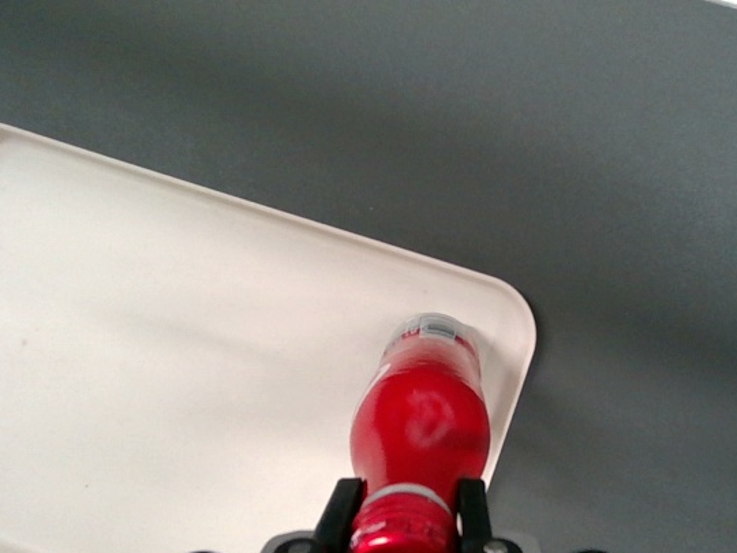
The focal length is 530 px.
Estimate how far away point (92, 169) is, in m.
0.33
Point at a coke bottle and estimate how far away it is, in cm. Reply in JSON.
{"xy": [419, 430], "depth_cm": 15.8}
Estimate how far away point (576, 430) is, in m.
0.32
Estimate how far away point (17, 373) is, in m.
0.34
